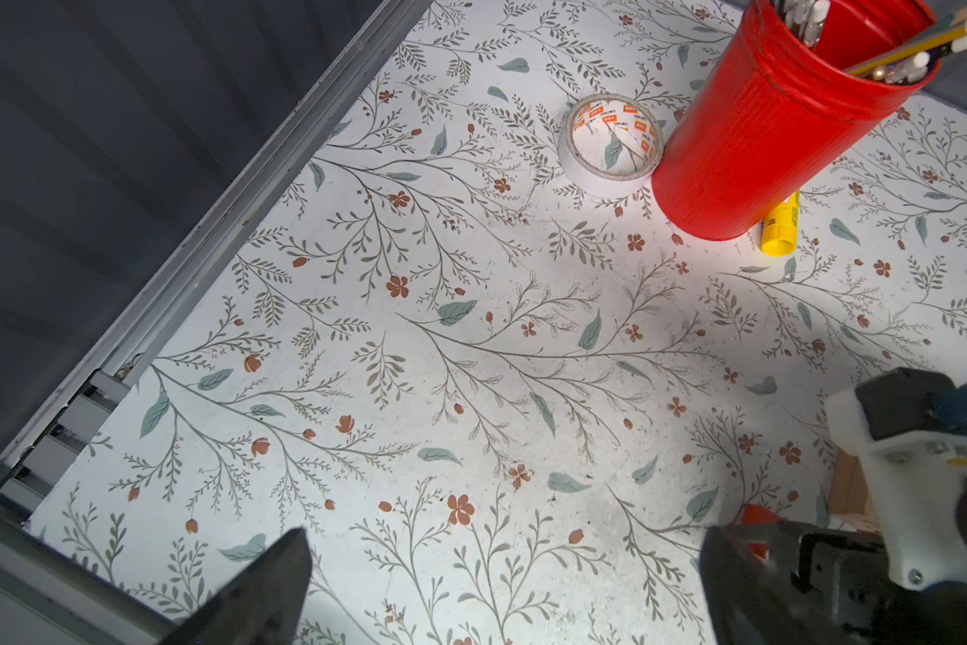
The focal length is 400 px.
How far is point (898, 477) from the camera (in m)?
0.186
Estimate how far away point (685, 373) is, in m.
0.318
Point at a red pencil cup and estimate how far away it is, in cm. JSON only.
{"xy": [778, 113], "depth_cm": 24.5}
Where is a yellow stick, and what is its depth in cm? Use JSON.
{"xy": [949, 35], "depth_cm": 21.2}
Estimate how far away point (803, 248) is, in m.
0.365
